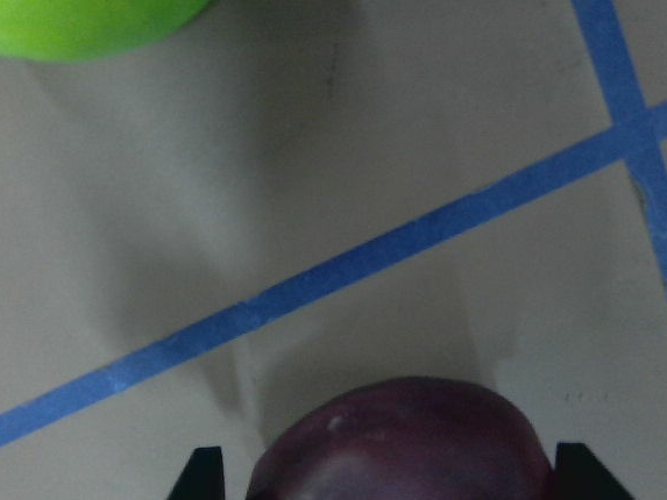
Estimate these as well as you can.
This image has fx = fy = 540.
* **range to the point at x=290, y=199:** 5.9 in
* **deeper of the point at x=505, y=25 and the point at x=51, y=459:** The point at x=51, y=459
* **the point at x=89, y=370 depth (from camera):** 6.4 in
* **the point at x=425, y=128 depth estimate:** 5.8 in
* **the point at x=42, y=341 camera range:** 6.3 in
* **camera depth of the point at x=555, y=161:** 5.9 in
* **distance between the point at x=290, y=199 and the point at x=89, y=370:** 3.2 in
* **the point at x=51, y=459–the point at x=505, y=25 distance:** 7.3 in
